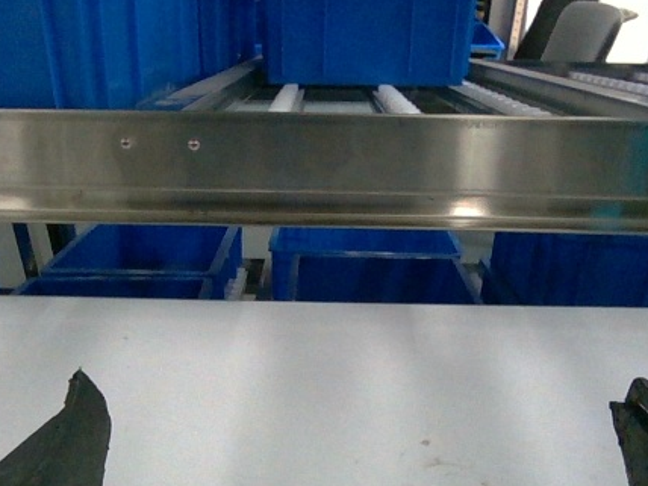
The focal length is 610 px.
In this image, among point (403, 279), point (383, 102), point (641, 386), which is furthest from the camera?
point (403, 279)

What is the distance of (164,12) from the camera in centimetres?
70.3

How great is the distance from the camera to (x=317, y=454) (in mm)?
417

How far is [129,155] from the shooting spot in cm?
50.9

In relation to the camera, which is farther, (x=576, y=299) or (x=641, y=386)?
(x=576, y=299)

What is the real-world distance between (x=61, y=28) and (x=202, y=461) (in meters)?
0.35

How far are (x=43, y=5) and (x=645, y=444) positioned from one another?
1.694 feet

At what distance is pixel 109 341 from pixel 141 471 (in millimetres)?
159

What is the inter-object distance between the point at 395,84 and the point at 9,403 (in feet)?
2.30

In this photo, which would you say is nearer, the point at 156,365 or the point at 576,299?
the point at 156,365

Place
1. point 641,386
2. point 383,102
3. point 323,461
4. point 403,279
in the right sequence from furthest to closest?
point 403,279
point 383,102
point 323,461
point 641,386

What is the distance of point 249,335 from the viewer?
1.776 ft

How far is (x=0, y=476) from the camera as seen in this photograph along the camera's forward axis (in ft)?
0.25

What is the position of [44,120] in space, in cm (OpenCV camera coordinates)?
(-22.4, -9.8, 49.3)

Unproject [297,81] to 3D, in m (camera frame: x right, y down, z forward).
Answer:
(-0.040, -0.245, 0.944)

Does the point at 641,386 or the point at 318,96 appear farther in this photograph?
the point at 318,96

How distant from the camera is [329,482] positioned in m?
0.40

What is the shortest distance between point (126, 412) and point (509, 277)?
719 millimetres

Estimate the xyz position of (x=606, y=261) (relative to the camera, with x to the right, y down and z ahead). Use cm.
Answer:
(38.0, 2.5, 83.3)

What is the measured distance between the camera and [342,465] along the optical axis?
409mm

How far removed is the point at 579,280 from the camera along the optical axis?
0.84 meters

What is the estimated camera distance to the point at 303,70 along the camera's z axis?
939 millimetres

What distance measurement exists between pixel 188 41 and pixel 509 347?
0.57m
